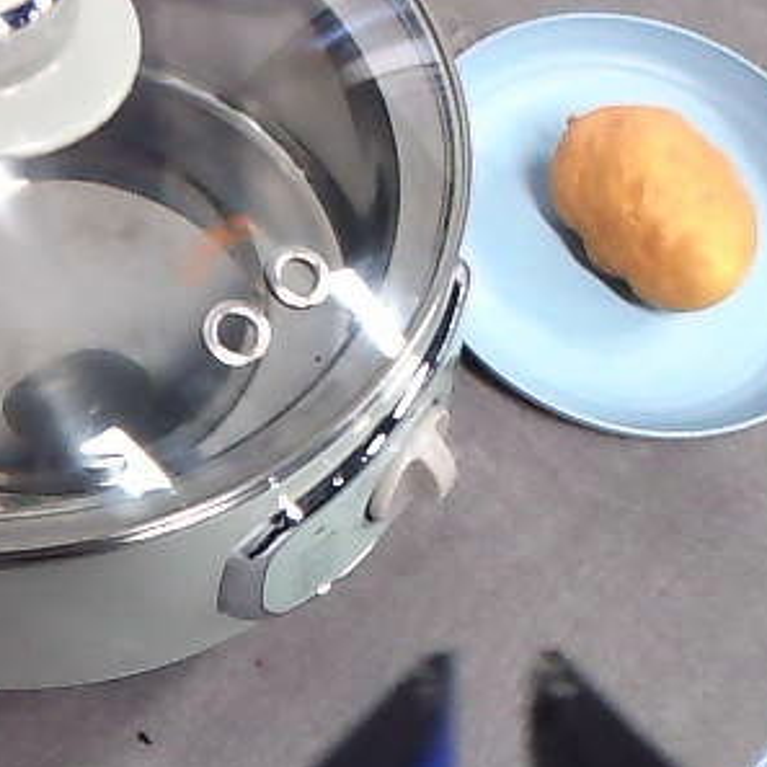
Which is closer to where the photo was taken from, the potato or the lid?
The lid
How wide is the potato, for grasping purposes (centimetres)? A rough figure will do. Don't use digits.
Six centimetres
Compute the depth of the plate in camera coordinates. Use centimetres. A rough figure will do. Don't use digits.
Forty-seven centimetres
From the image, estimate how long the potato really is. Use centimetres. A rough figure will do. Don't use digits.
Nine centimetres
